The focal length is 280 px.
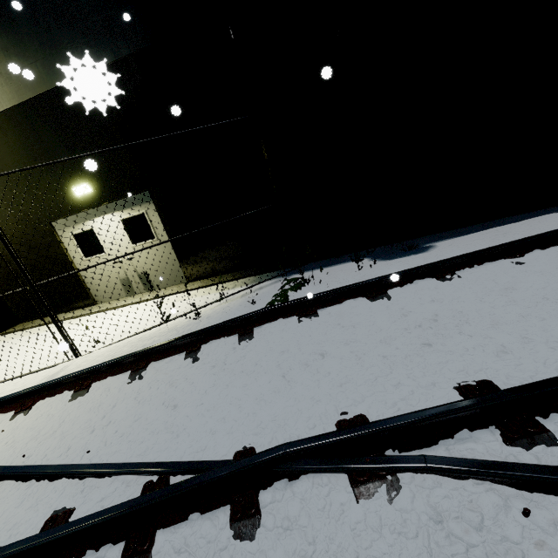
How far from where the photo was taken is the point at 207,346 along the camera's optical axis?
356 cm

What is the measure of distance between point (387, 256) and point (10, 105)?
29.1 ft

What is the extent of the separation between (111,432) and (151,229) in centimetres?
554

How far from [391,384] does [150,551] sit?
1852 millimetres

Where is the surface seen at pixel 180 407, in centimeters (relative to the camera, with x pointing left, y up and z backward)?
(96, -124, -270)

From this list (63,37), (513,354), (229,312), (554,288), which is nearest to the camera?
(513,354)

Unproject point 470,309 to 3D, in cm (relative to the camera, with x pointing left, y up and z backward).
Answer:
(-193, -31, -282)

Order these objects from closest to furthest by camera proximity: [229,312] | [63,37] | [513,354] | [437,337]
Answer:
1. [513,354]
2. [437,337]
3. [229,312]
4. [63,37]

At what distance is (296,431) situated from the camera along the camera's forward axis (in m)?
2.03

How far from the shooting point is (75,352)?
476cm

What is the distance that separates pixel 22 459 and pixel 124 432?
3.52 ft

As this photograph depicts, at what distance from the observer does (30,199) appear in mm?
7086

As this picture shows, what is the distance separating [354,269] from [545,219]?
10.5 ft

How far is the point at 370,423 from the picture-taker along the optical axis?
5.69 feet

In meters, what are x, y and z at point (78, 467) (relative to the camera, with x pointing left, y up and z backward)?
(1.58, -1.49, -2.20)

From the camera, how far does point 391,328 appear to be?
9.52 feet

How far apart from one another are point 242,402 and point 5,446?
104 inches

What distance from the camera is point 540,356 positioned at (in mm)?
2053

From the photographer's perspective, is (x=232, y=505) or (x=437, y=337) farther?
(x=437, y=337)

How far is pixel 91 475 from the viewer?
2125 mm

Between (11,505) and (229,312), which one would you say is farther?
(229,312)

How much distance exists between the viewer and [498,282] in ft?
10.3

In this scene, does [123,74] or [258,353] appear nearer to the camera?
[258,353]
